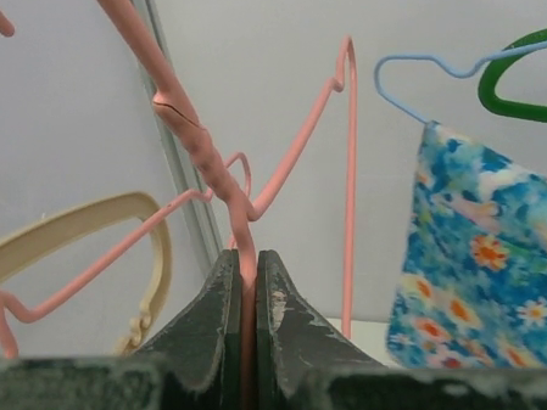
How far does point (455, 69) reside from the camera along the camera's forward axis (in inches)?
21.82

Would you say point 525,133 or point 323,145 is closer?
point 525,133

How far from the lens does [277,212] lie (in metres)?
0.716

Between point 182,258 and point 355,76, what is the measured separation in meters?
0.347

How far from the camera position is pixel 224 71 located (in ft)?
2.082

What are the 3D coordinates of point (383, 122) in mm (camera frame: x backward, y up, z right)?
(-607, 95, 125)

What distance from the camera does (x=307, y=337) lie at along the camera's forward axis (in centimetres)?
8.6

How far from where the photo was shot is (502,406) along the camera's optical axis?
32 mm

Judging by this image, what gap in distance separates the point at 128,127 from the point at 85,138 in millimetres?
76

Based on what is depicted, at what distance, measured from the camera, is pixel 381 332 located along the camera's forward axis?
73.7 cm

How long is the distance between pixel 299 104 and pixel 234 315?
0.550 metres

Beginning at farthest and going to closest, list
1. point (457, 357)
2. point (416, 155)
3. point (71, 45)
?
point (416, 155) → point (71, 45) → point (457, 357)

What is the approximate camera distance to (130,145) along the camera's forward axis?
2.047 feet

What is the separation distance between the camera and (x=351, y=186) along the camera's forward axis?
2.099 ft

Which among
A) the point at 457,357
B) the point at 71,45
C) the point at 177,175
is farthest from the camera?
the point at 177,175

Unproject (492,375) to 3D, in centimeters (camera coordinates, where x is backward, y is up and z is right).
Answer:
(-3.4, -1.1, 1.4)

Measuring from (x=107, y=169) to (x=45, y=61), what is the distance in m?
0.138

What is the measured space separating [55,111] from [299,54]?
270mm

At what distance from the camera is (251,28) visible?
1.959ft

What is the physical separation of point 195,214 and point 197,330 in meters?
0.656

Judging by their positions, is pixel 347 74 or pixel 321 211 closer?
pixel 347 74

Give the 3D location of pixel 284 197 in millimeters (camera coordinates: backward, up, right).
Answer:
(-700, 10, 14)

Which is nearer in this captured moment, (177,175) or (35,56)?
(35,56)
